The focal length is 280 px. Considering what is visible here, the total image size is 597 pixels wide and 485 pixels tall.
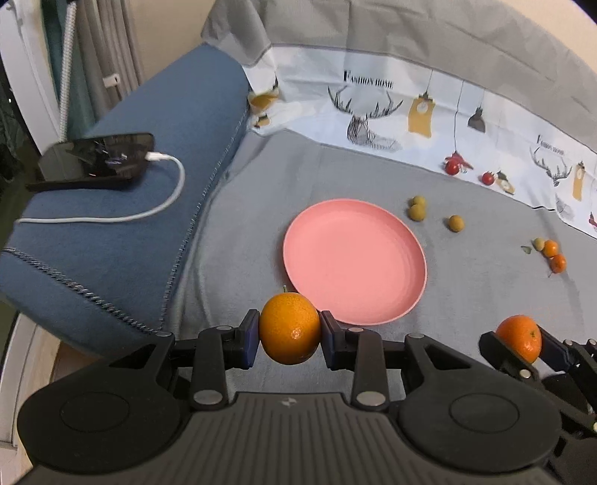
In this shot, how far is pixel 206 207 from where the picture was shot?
0.396m

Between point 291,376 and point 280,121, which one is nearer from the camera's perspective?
point 291,376

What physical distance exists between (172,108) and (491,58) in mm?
741

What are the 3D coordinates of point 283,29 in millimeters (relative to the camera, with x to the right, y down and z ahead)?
(-19, -491, 476)

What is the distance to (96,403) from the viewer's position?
0.047 meters

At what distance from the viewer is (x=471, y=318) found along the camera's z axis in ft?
1.098

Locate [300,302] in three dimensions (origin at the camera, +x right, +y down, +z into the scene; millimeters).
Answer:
(4, 26, 139)

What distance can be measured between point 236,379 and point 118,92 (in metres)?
0.775

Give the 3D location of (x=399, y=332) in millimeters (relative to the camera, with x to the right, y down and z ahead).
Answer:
(137, 105, 323)

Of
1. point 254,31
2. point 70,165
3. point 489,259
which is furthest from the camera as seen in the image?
point 254,31

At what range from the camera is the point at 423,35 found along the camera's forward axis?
1.444 feet

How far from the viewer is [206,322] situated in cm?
29.8

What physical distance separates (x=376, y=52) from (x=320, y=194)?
0.394 meters

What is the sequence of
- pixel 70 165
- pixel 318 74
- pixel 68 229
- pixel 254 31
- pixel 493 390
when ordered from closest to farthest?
pixel 493 390, pixel 68 229, pixel 70 165, pixel 254 31, pixel 318 74

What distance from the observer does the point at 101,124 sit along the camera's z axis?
290mm

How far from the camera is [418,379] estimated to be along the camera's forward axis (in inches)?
2.76

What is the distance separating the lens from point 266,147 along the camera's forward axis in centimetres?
49.8

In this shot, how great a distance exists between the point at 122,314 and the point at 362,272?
293 millimetres

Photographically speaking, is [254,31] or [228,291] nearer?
[228,291]

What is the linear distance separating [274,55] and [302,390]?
639 mm

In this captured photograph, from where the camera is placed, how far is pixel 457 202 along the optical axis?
0.471 meters

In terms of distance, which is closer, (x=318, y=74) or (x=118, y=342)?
(x=118, y=342)

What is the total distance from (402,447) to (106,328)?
234 mm
